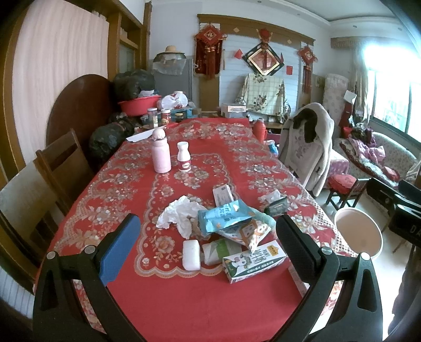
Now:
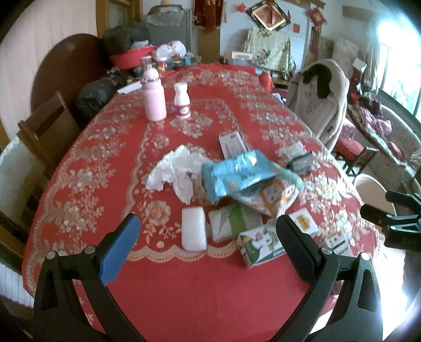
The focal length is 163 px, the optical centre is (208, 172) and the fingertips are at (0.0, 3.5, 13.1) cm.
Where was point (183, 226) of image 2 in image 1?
[184, 253]
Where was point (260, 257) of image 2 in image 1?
[237, 273]
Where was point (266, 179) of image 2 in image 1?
[243, 220]
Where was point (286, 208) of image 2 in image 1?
[259, 240]
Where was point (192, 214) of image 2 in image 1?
[190, 245]
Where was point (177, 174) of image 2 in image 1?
[180, 217]
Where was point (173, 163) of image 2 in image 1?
[177, 209]
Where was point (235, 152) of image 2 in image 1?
[224, 201]
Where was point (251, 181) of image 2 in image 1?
[232, 222]
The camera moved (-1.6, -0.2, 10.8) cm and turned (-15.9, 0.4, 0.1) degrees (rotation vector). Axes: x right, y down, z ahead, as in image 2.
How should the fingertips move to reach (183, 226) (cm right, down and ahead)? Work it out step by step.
In image 1: (184, 253)
Lens distortion: too large to triangulate
Estimated depth ≈ 20.7 cm
Right of the camera ≈ -3.3 cm
Down from the camera ≈ 7.3 cm
From the fingertips = (right, down, depth) − fingertips = (-3.3, 7.3, 20.7) − (0.0, 3.5, 13.1) = (-3.3, 3.8, 7.6) cm
Between the fingers? no
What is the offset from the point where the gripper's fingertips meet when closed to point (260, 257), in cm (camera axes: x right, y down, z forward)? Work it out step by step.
In image 1: (237, 273)
Lens distortion: too large to triangulate
Estimated depth ≈ 17.5 cm
Right of the camera ≈ 6.4 cm
Down from the camera ≈ 10.7 cm
From the fingertips = (right, down, depth) − fingertips = (6.4, 10.7, 17.5) − (0.0, 3.5, 13.1) = (6.4, 7.2, 4.4) cm
Between the fingers? no
